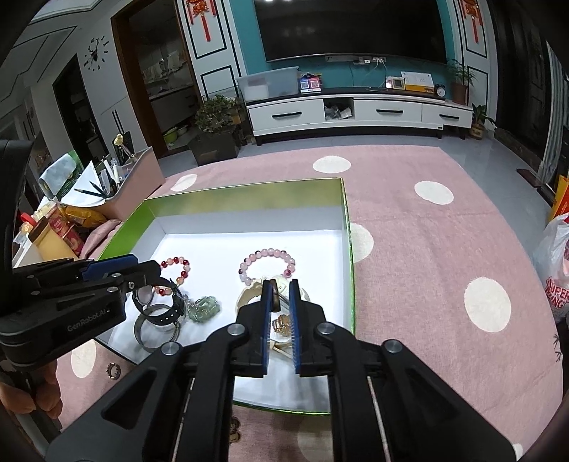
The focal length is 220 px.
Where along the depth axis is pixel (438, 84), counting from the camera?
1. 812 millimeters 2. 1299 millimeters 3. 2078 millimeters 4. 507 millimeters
2
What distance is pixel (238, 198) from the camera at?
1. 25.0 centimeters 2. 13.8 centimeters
1
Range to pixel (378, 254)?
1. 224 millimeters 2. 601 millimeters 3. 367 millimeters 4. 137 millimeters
1
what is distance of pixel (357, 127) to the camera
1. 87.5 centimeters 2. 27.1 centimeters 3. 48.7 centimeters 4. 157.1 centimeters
4
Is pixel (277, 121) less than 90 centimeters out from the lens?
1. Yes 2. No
2
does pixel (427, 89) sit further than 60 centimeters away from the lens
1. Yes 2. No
1
